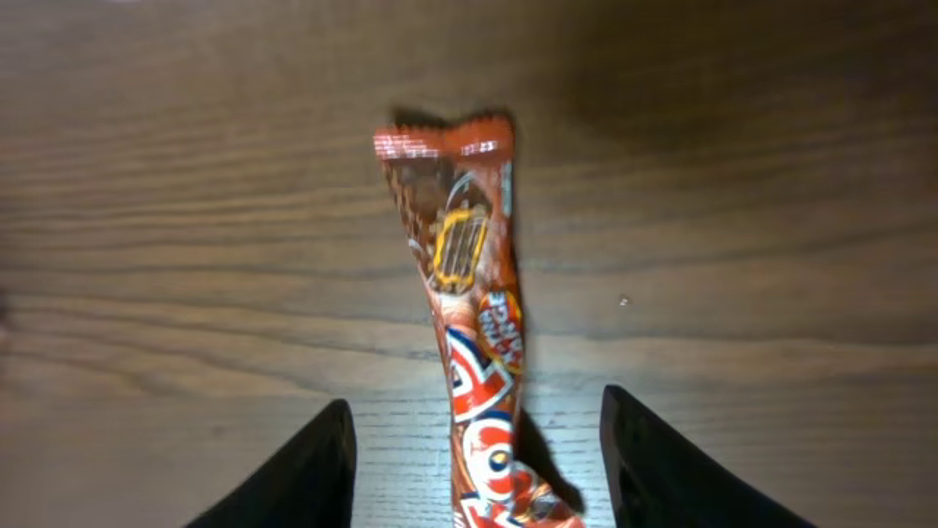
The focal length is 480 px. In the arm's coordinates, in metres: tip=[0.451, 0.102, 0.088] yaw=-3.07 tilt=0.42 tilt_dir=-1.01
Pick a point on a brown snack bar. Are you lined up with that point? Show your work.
Brown snack bar: at (444, 162)
Spot straight below the gripper: (511, 346)
Error right in the picture ≈ -0.026 m
Error up in the picture ≈ 0.067 m
Picture right, in the arm's axes = (cos(yaw), sin(yaw)) = (cos(-3.07), sin(-3.07)) = (-0.997, -0.072)
Picture up, in the arm's axes = (-sin(yaw), cos(yaw)) = (0.072, -0.997)
Move = error right · picture right + error up · picture up = -0.026 · (-0.997, -0.072) + 0.067 · (0.072, -0.997) = (0.031, -0.065) m
Goal = tip + move = (0.451, 0.102) + (0.031, -0.065) = (0.482, 0.037) m
Length of the move = √(0.031² + (-0.065)²) = 0.072 m
Lined up (within 0.02 m)? 0.072 ≥ 0.02, so no
